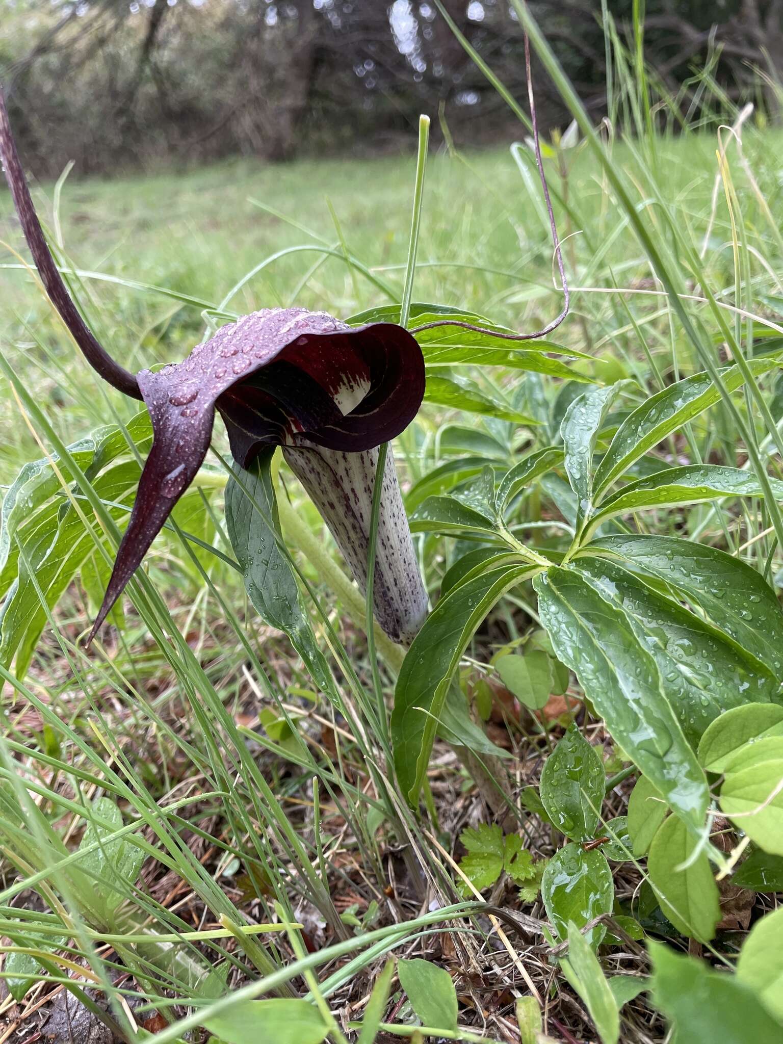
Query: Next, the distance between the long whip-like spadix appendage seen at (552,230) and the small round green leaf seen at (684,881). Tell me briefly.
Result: roughly 0.210 meters
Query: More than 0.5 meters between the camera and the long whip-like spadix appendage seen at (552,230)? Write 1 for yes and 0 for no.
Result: 0
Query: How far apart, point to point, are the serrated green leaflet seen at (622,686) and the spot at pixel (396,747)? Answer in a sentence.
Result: I get 0.100 meters.
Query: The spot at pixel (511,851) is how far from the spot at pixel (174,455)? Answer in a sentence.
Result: I'd say 0.210 meters.
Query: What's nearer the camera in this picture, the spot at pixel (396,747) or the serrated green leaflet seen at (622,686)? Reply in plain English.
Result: The serrated green leaflet seen at (622,686), by the look of it.
